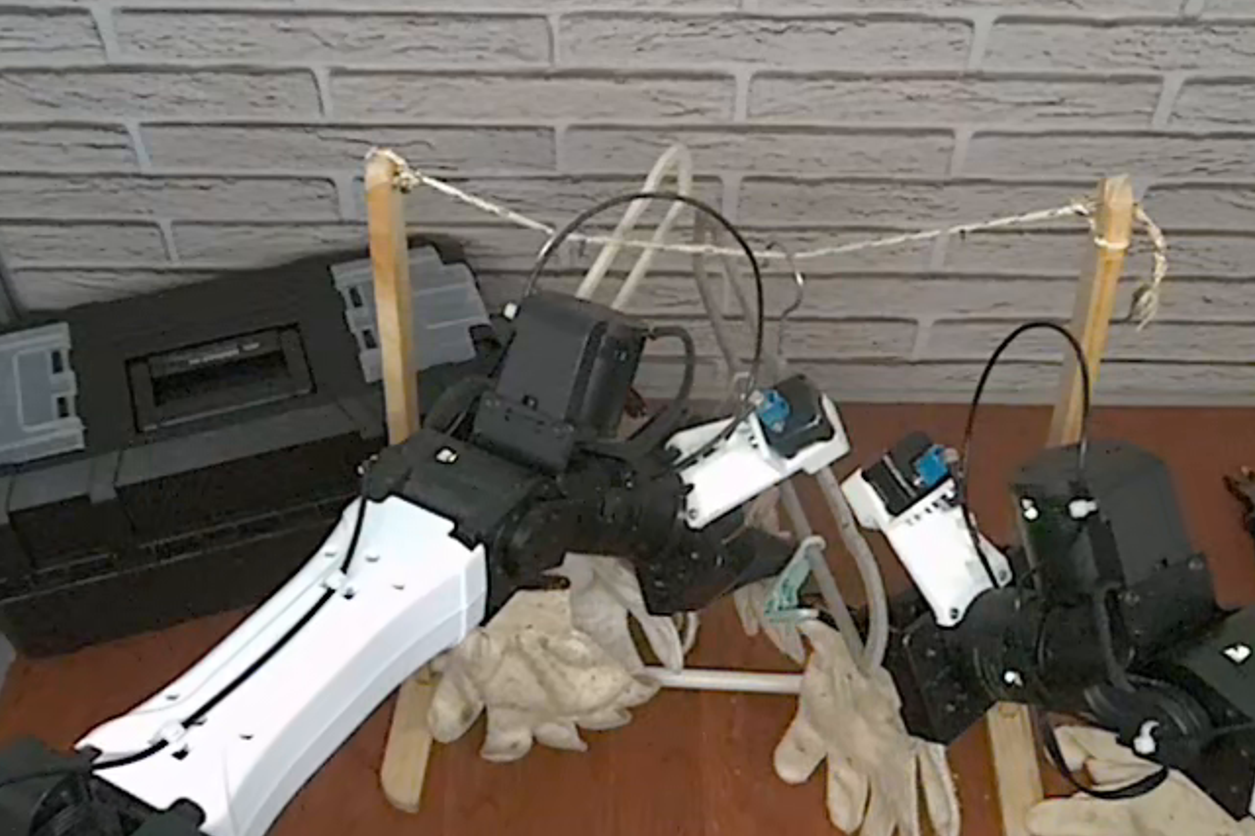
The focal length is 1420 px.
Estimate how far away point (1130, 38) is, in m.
1.011
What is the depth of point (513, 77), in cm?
103.7
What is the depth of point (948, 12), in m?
0.996
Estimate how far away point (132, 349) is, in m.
1.014
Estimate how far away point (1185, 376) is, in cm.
125.5
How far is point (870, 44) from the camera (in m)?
1.015
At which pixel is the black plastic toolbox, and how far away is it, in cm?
(136, 476), 95.0 cm
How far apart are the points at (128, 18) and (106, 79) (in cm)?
5.6
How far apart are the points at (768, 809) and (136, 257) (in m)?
0.677
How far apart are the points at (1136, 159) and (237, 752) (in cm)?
86.8
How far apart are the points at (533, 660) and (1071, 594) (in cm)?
36.5
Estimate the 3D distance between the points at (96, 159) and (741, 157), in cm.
49.6
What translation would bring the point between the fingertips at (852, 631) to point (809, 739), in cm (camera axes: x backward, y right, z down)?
-11.6, -1.1, 7.7
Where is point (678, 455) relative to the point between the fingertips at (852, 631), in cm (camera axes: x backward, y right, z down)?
5.5, -10.0, -9.7
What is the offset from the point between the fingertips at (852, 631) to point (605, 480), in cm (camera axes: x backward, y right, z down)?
9.2, -13.8, -8.2
